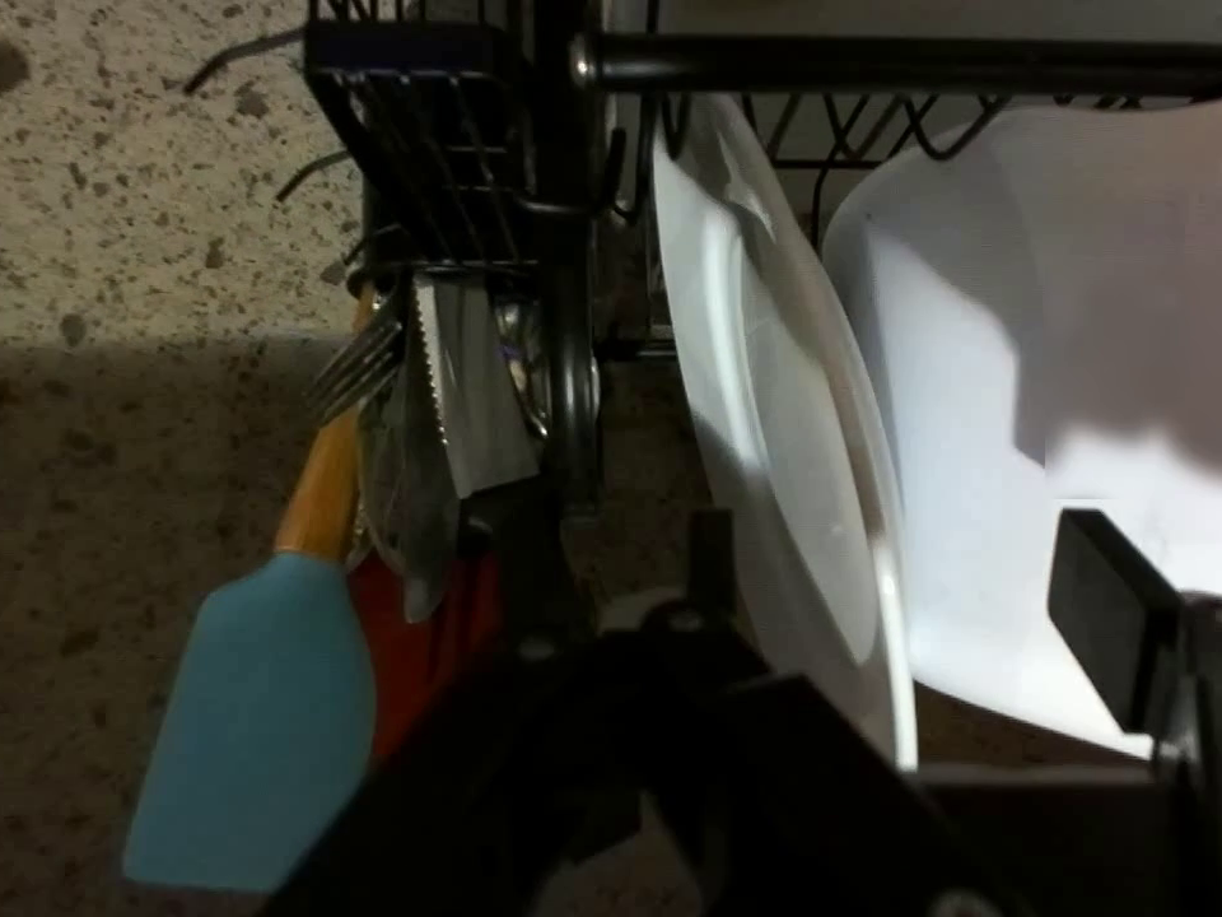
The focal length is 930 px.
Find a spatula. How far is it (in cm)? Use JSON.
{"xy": [261, 753], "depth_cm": 27.4}
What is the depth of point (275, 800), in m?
0.272
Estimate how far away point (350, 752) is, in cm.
29.0
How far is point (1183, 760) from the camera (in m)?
0.098
